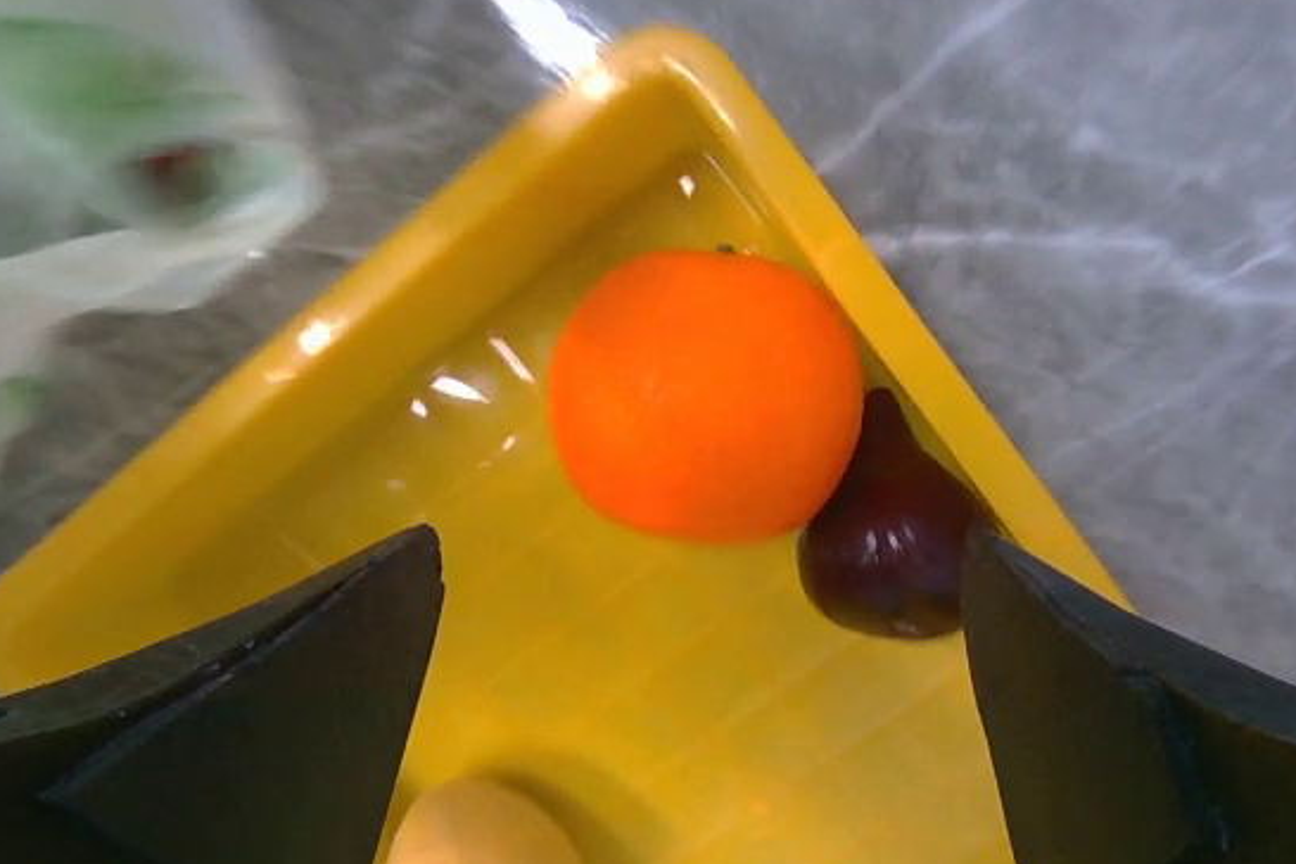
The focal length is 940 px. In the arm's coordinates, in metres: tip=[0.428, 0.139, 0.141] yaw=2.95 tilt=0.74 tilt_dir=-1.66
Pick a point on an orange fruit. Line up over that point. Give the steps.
Orange fruit: pixel (706, 369)
Going straight down, the gripper lands at: (729, 484)
Gap right in the image ≈ -0.005 m
Gap up in the image ≈ 0.026 m
Image right, in the arm's axes = (cos(yaw), sin(yaw)) = (cos(2.95), sin(2.95)) = (-0.982, 0.190)
Image up, in the arm's axes = (-sin(yaw), cos(yaw)) = (-0.190, -0.982)
Move = gap right × image right + gap up × image up = -0.005 × (-0.982, 0.190) + 0.026 × (-0.190, -0.982) = (0.000, -0.026) m
Target = tip + move = (0.428, 0.139) + (0.000, -0.026) = (0.428, 0.113) m
Length of the move = √(0.000² + (-0.026)²) = 0.026 m
Lined up to begin with (within 0.02 m)? 0.026 ≥ 0.02, so no
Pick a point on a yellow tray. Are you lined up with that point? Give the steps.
Yellow tray: pixel (765, 774)
Going straight down, the gripper lands at: (729, 484)
Gap right in the image ≈ 0.004 m
Gap up in the image ≈ -0.105 m
Image right, in the arm's axes = (cos(yaw), sin(yaw)) = (cos(2.95), sin(2.95)) = (-0.982, 0.190)
Image up, in the arm's axes = (-sin(yaw), cos(yaw)) = (-0.190, -0.982)
Move = gap right × image right + gap up × image up = 0.004 × (-0.982, 0.190) + (-0.105) × (-0.190, -0.982) = (0.016, 0.104) m
Target = tip + move = (0.428, 0.139) + (0.016, 0.104) = (0.444, 0.243) m
Length of the move = √(0.016² + 0.104²) = 0.105 m
Lined up (within 0.02 m)? 0.105 ≥ 0.02, so no
